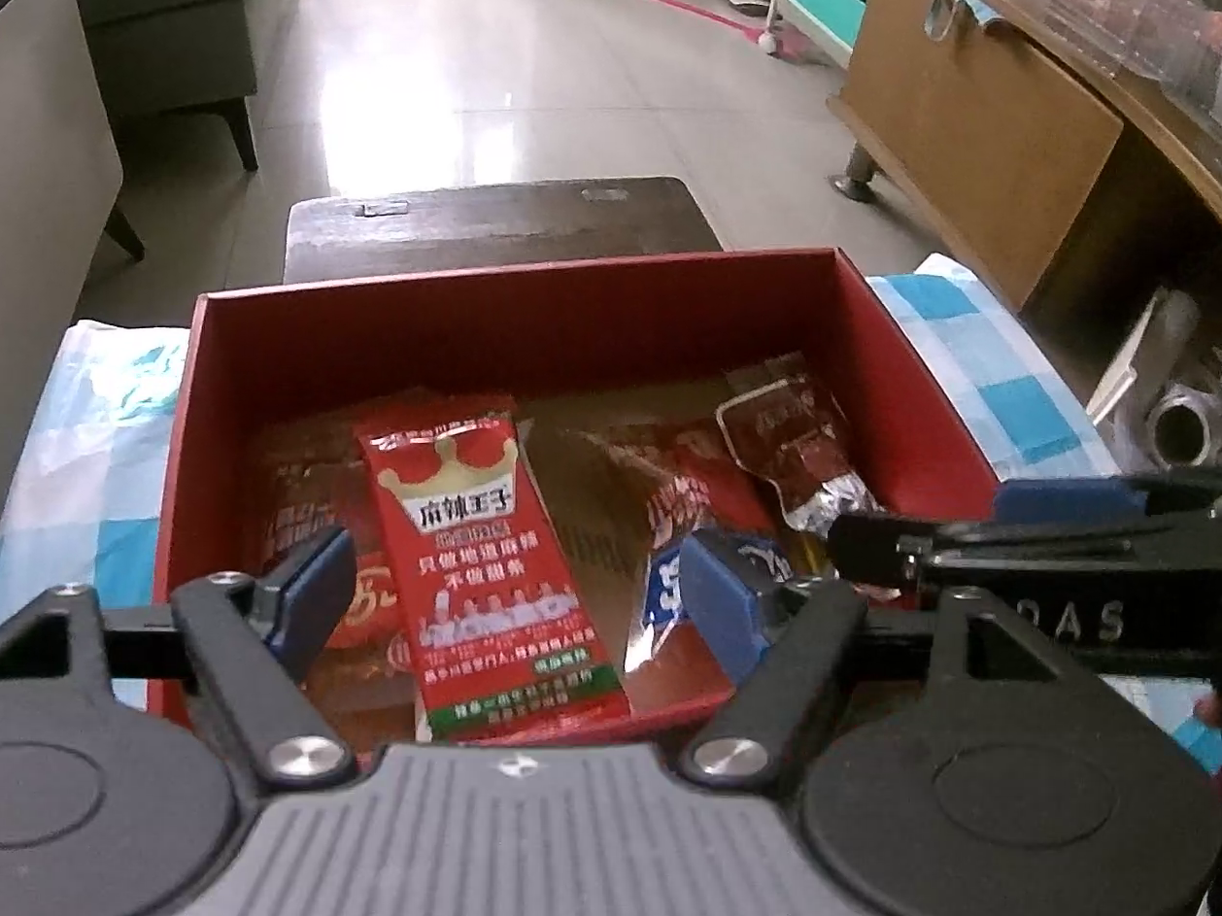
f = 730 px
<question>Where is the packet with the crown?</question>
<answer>It is inside the red box, to the left of the other red and blue packet.</answer>
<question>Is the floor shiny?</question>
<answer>Yes, the floor reflects bright light.</answer>
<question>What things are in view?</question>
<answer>A red box, several snack packets, a blue and white checked cloth, a dark wooden stool or bench, wooden furniture, a tiled floor and black gripper parts.</answer>
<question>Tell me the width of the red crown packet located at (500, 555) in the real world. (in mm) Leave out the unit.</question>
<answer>57</answer>
